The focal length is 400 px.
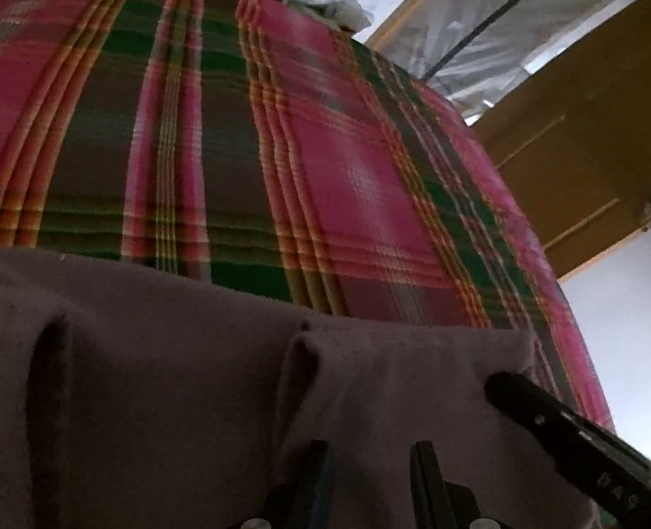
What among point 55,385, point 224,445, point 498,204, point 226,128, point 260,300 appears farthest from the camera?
point 498,204

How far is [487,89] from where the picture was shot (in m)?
1.787

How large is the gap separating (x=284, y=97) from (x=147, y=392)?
0.242m

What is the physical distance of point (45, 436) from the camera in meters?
0.077

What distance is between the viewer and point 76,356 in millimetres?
95

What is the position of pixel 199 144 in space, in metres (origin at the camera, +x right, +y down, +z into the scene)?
(-0.069, -0.067, 0.204)

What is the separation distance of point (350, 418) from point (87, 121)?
191 millimetres

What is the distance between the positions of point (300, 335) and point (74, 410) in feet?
0.245

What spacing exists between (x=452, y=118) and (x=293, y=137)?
382mm

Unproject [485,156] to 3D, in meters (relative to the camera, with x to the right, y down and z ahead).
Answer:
(0.221, -0.163, 0.525)

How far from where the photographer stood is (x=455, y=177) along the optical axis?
0.391m

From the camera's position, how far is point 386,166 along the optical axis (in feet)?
1.016

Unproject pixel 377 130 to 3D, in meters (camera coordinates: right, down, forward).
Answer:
(0.043, -0.122, 0.343)

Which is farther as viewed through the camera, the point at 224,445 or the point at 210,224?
the point at 210,224

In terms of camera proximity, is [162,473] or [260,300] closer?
[162,473]

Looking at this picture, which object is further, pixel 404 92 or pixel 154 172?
pixel 404 92

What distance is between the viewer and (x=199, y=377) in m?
0.118

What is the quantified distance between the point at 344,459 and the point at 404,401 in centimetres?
3.6

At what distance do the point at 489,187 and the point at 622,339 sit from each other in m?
1.171

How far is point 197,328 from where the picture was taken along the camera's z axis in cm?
12.3

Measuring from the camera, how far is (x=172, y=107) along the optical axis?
0.687ft

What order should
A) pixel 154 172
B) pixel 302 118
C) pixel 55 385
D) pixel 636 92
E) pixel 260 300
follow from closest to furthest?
1. pixel 55 385
2. pixel 260 300
3. pixel 154 172
4. pixel 302 118
5. pixel 636 92

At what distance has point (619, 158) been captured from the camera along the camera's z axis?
1131 mm
